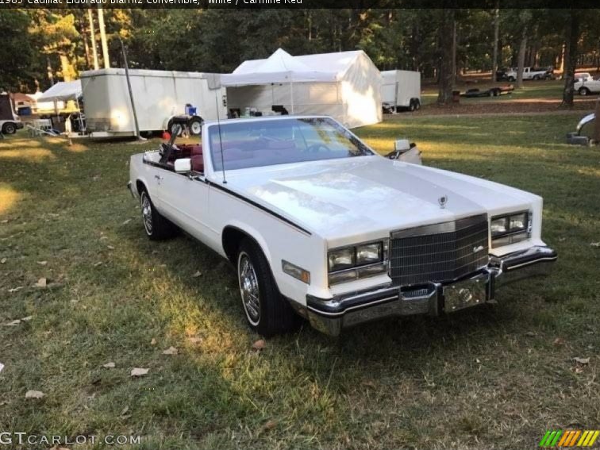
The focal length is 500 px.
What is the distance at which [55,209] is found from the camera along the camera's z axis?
27.6 feet

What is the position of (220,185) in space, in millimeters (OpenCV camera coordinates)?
(-628, -312, 3959)

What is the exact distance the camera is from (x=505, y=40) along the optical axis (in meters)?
59.0

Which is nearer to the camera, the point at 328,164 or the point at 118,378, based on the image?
the point at 118,378

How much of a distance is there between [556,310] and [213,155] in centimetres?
304

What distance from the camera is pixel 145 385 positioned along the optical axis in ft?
10.3

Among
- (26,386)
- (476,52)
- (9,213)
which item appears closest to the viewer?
(26,386)

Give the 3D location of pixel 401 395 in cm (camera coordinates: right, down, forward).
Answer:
(59, 99, 291)

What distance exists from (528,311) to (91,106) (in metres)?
19.3

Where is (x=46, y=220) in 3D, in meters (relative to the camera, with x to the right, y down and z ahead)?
(-3.85, -0.07, 7.65)

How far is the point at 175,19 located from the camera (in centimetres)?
4397

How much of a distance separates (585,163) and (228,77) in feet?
45.3

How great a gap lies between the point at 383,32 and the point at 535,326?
40467 millimetres

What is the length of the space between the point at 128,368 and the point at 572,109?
2362cm

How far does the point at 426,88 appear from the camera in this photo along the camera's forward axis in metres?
54.4

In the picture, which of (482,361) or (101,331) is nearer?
(482,361)

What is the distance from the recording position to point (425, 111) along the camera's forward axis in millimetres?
28065

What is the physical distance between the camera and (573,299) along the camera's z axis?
12.9 ft

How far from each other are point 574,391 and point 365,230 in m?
1.51

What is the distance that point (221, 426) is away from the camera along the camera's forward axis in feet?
8.95

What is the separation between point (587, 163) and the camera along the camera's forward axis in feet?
31.1

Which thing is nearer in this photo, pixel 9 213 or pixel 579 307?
pixel 579 307

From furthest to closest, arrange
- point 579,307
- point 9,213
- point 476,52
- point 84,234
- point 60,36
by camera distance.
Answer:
point 476,52
point 60,36
point 9,213
point 84,234
point 579,307
